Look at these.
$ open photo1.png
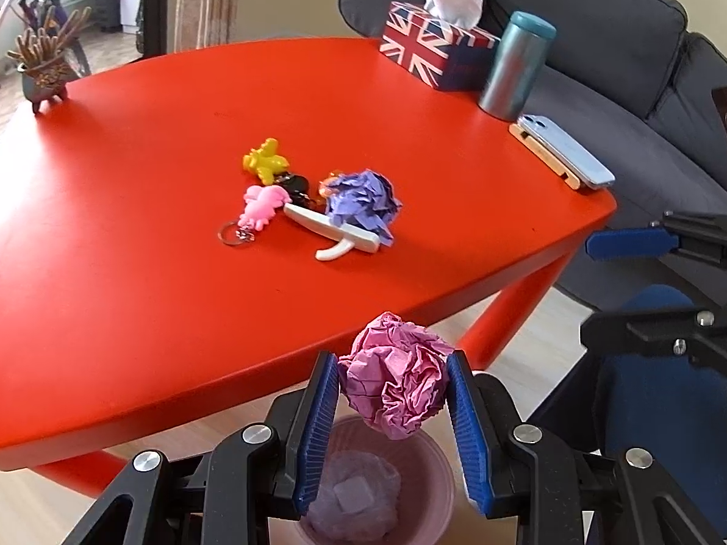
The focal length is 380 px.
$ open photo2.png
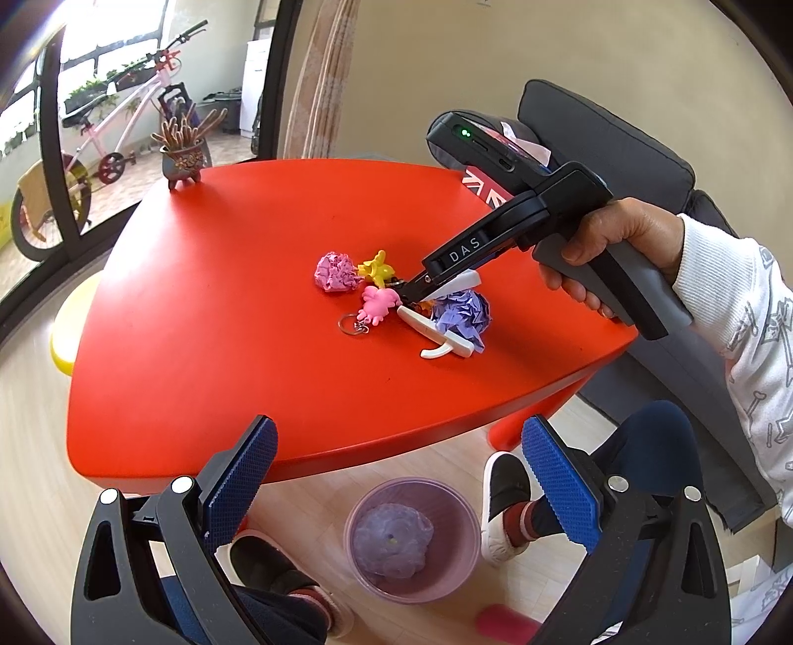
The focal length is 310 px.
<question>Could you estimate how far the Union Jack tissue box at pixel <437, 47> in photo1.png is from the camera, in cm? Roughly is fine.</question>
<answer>Somewhere near 46 centimeters.</answer>
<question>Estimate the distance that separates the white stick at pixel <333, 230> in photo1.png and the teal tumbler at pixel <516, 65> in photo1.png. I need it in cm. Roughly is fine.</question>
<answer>About 36 centimeters.</answer>
